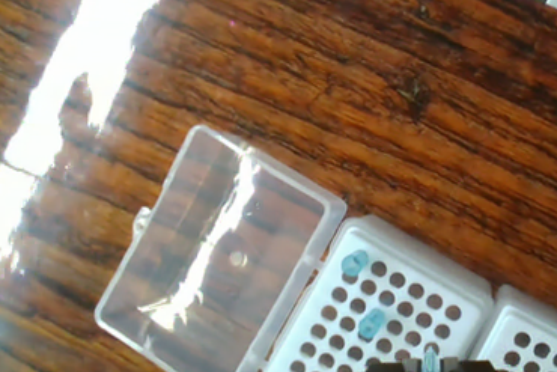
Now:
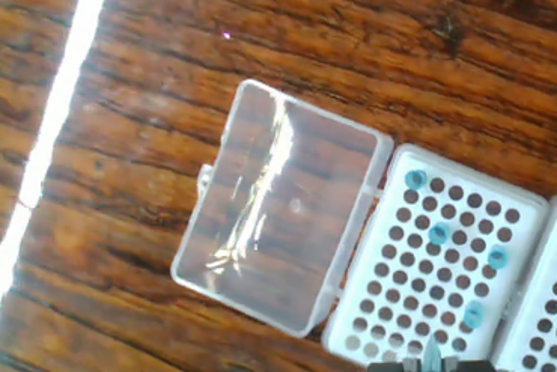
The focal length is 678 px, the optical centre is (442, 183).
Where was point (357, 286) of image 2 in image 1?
[280, 363]
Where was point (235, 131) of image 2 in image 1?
[181, 172]
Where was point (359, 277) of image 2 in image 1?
[284, 353]
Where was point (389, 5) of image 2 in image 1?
[355, 58]
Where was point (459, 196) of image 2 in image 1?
[400, 284]
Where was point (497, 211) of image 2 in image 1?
[438, 306]
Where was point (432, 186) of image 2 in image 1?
[373, 269]
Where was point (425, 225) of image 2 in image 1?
[360, 309]
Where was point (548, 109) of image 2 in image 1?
[509, 188]
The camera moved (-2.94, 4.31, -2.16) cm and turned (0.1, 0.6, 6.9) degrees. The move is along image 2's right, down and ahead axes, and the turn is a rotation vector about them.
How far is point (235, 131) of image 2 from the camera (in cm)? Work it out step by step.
Match in image 1: (181, 172)
Lens distortion: small
Corrected for the turn = (181, 172) rotated by (-0.1, -0.6, -6.9) degrees = (173, 205)
Shift in y = 205 - 131 = 74 px
Pixels from centre = 205 - 183 = 22 px
Depth = (focal length · move down - pixels from centre · move ahead) / shift = (678 · 4.31 - 22 · (-2.16)) / 74 = (2922.18 - (-47.52)) / 74 = 2969.7 / 74 = 40.1 cm
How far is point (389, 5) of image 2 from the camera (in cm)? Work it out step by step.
Match in image 1: (355, 58)
Lens distortion: small
Corrected for the turn = (355, 58) rotated by (-0.1, -0.6, -6.9) degrees = (333, 71)
Shift in y = 71 - 5 = 66 px
Pixels from centre = 71 - 183 = -112 px
Depth = (focal length · move down - pixels from centre · move ahead) / shift = (678 · 4.31 - (-112) · (-2.16)) / 66 = (2922.18 - 241.92) / 66 = 2680.26 / 66 = 40.6 cm
